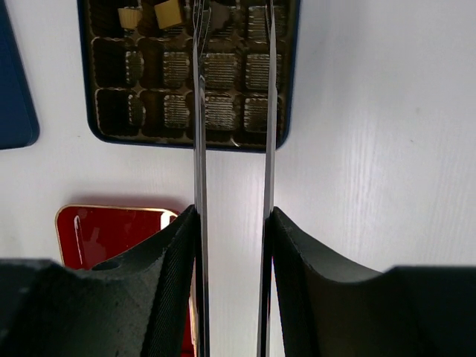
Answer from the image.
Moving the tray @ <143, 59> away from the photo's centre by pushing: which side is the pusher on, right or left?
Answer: Right.
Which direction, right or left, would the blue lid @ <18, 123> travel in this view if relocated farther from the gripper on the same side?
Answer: Left.
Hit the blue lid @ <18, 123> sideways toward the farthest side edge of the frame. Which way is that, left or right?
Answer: Right.
